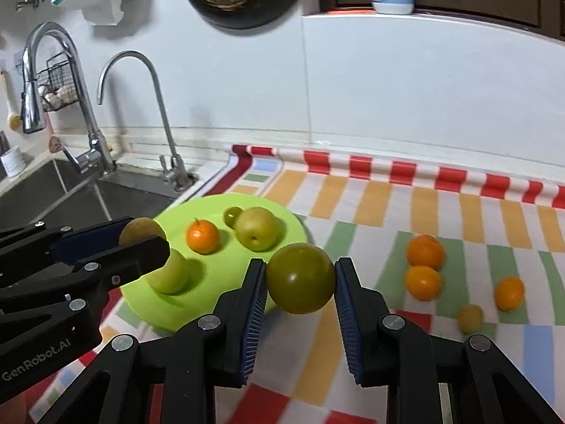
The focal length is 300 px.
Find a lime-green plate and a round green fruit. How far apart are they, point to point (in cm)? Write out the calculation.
Lime-green plate: at (214, 273), depth ≈ 30.1 cm
Round green fruit: at (299, 271), depth ≈ 10.8 cm
Difference in the image plane ≈ 11.1 cm
Depth difference = 30.1 − 10.8 = 19.3 cm
Total distance = √(difference in the image plane² + depth difference²) = √(11.1² + 19.3²) = 22.3 cm
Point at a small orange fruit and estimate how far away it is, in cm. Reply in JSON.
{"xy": [424, 282], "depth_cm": 24.8}
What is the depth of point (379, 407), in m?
0.17
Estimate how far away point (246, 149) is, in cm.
50.7
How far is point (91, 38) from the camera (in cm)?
53.2
